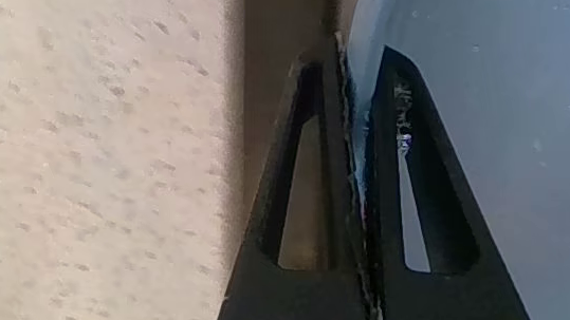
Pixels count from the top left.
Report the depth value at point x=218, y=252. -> Estimated at 9.8 inches.
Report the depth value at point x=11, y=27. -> Estimated at 9.5 inches.
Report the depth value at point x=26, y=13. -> Estimated at 9.5 inches.
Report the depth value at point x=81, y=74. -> Estimated at 9.6 inches.
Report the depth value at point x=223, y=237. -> Estimated at 9.7 inches.
